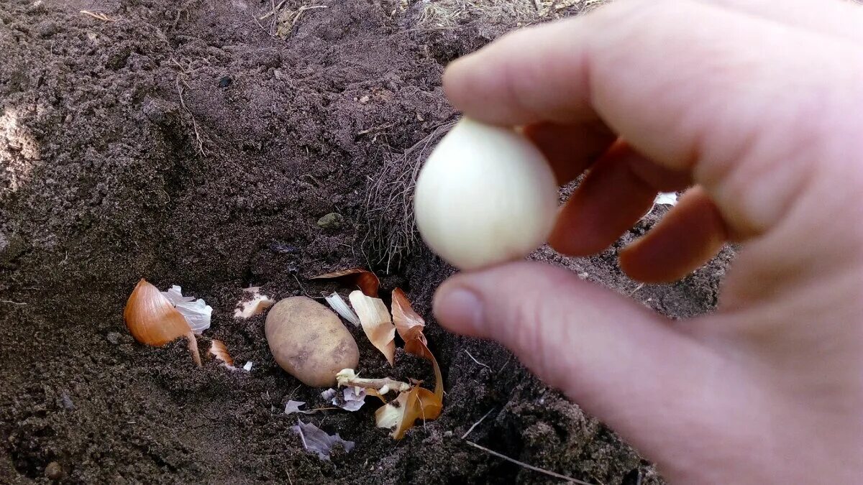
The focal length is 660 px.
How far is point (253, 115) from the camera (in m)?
0.428
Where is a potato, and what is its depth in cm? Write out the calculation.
Location: (310, 341)
Opposite edges: (272, 306), (341, 369)
Size in pixels = sqrt((341 - 272)^2 + (369 - 306)^2) = 93 px
Actual size ≈ 5.0 cm
Distance = focal length * actual size / size in pixels = 660 * 5.0 / 93 = 35.5 cm
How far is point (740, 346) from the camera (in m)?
0.194
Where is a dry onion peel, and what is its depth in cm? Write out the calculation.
Location: (156, 319)
Opposite edges: (129, 295), (200, 358)
Size in pixels = sqrt((200 - 129)^2 + (358 - 295)^2) = 95 px
Actual size ≈ 5.2 cm
Distance = focal length * actual size / size in pixels = 660 * 5.2 / 95 = 36.1 cm
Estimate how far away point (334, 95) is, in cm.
45.6
